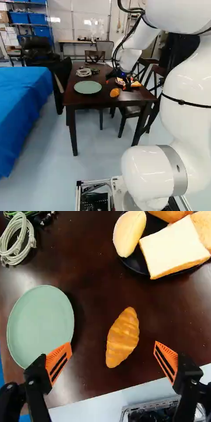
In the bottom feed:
How long is the croissant at <123, 337> in actual size?
Answer: around 12.2 cm
How far off is the croissant at <123, 337> from whoever took this picture?
Answer: The camera is 21.4 cm from the croissant at <123, 337>.
What's the depth to the desk at <99, 382>?
Answer: That's 26.1 cm.
The croissant at <123, 337> width?
Answer: 6.7 cm wide.
Between the green plate at <41, 326> and the croissant at <123, 337>, what's the distance?
Answer: Roughly 26.4 cm in a straight line.
